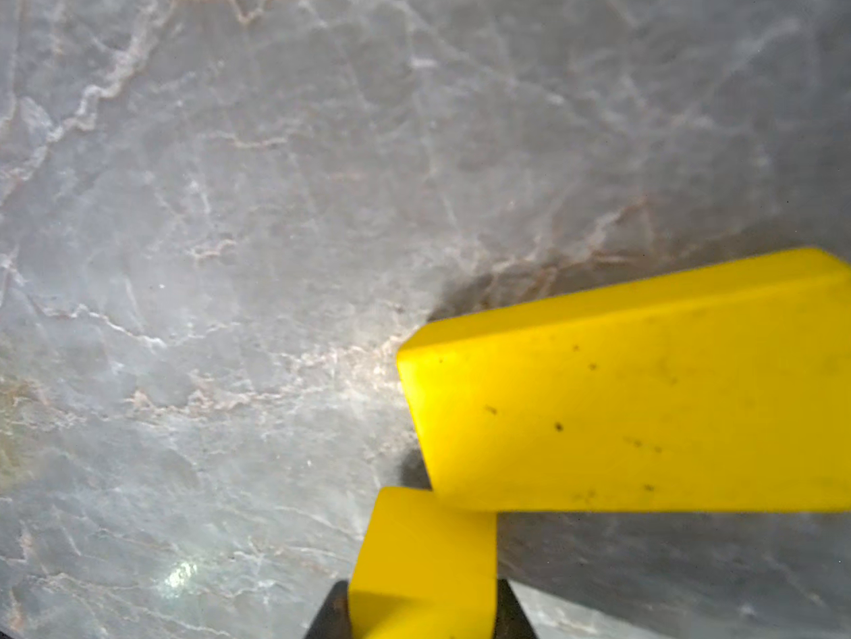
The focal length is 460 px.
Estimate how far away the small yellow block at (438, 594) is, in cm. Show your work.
Physical size ≈ 2.5 cm
Edges: (350, 583), (494, 601)
Apparent size = sqrt((494 - 350)^2 + (601 - 583)^2) = 145 px
Depth = focal length * physical size / apparent size = 460 * 2.5 / 145 = 7.9 cm
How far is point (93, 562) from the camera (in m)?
0.181
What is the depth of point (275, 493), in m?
0.122
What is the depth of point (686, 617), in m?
0.089
